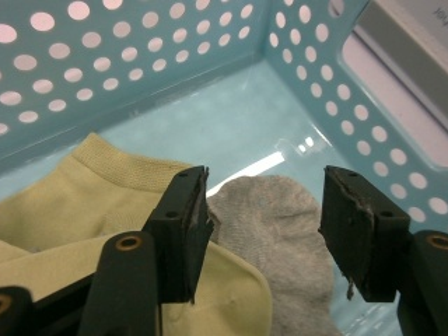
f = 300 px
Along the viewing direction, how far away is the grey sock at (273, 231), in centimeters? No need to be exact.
I'd estimate 16 centimeters.
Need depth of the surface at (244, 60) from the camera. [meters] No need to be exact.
Depth: 0.21 meters.
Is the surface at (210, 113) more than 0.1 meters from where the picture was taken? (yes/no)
yes
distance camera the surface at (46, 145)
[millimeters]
Roughly 179 millimeters.
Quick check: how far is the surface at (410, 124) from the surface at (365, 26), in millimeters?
Around 50 millimeters.
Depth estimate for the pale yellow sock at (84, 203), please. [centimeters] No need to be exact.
About 16 centimeters.
